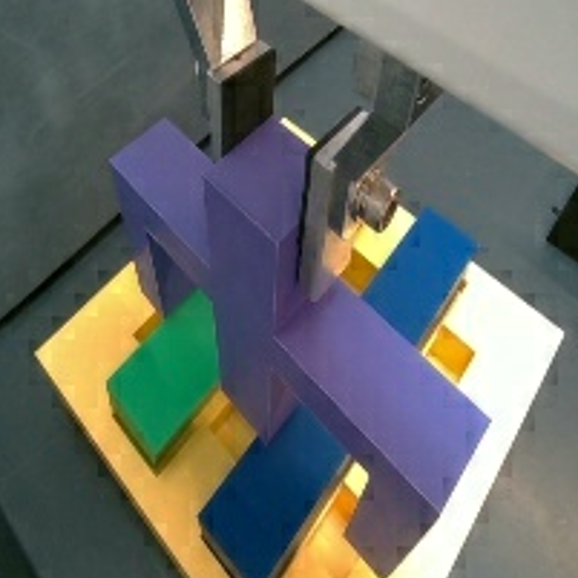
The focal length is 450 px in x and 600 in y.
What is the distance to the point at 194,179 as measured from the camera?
0.182m

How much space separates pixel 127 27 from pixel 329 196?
335mm

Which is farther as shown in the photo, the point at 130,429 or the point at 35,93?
the point at 35,93

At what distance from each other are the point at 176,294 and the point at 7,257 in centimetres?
18.3

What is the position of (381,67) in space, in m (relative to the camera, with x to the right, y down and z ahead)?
(0.019, -0.035, 0.100)

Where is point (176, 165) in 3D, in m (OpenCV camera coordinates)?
(-0.047, -0.038, 0.185)

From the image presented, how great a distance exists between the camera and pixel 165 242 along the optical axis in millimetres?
180

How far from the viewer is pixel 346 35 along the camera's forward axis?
0.532 meters

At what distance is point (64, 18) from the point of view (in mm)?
345

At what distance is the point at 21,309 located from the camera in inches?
13.09

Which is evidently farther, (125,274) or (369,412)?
(125,274)

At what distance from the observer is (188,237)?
168 mm

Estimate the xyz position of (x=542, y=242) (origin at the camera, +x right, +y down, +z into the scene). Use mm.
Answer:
(213, -29, 400)

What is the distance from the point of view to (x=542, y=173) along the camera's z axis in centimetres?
44.1

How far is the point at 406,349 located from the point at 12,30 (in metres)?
0.339

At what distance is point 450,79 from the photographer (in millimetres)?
70

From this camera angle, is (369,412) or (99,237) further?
(99,237)

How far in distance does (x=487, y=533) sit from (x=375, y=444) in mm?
193

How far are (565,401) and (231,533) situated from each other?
10.23 inches

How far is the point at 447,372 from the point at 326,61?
0.312 meters

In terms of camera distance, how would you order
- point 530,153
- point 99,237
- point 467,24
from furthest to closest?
point 530,153, point 99,237, point 467,24

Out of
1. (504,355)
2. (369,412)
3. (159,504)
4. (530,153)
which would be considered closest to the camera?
(369,412)

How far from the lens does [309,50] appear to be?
0.499 m
